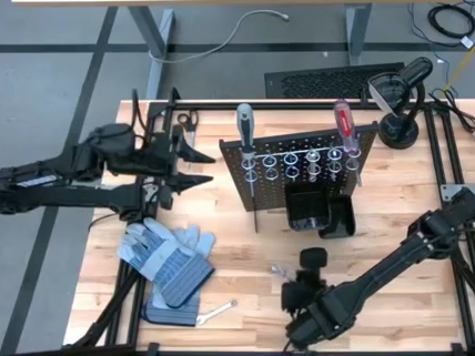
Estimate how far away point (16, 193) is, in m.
0.745
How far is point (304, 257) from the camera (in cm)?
80.0
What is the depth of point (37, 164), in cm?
71.7
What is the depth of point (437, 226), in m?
0.694
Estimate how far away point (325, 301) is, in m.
0.657
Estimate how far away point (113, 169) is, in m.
0.710
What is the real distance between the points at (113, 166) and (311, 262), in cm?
46.5
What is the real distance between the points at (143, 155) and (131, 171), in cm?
4.1
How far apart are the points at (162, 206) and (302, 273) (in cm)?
35.4
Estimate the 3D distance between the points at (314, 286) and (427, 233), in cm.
26.9
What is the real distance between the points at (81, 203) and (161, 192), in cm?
31.6
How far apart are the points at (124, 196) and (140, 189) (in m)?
0.047
